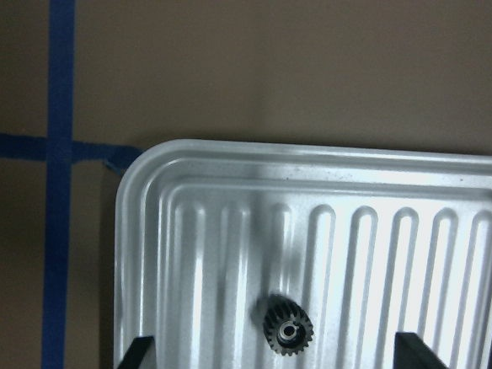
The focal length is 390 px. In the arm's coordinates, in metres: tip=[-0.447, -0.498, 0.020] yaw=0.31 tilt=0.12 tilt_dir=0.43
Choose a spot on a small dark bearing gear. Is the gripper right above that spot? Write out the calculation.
Small dark bearing gear: pixel (287, 326)
Spot straight below the gripper: (264, 325)
Offset right in the picture ~ 0.010 m
Offset up in the picture ~ -0.001 m
Picture right, in the arm's axes = (cos(yaw), sin(yaw)) = (cos(0.31), sin(0.31)) = (0.952, 0.305)
Picture up, in the arm's axes = (-sin(yaw), cos(yaw)) = (-0.305, 0.952)
Move = offset right * picture right + offset up * picture up = 0.010 * (0.952, 0.305) + (-0.001) * (-0.305, 0.952) = (0.010, 0.002) m
Goal = tip + move = (-0.447, -0.498) + (0.010, 0.002) = (-0.437, -0.496) m
Length of the move = sqrt(0.010**2 + 0.002**2) = 0.010 m
Lined up (within 0.02 m)? 0.010 < 0.02, so yes
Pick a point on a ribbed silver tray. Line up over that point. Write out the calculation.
Ribbed silver tray: pixel (385, 242)
Spot straight below the gripper: (264, 325)
Offset right in the picture ~ 0.059 m
Offset up in the picture ~ 0.035 m
Picture right, in the arm's axes = (cos(yaw), sin(yaw)) = (cos(0.31), sin(0.31)) = (0.952, 0.305)
Picture up, in the arm's axes = (-sin(yaw), cos(yaw)) = (-0.305, 0.952)
Move = offset right * picture right + offset up * picture up = 0.059 * (0.952, 0.305) + 0.035 * (-0.305, 0.952) = (0.045, 0.051) m
Goal = tip + move = (-0.447, -0.498) + (0.045, 0.051) = (-0.402, -0.447) m
Length of the move = sqrt(0.045**2 + 0.051**2) = 0.068 m
Lined up before the move (within 0.02 m)? 0.068 >= 0.02, so no
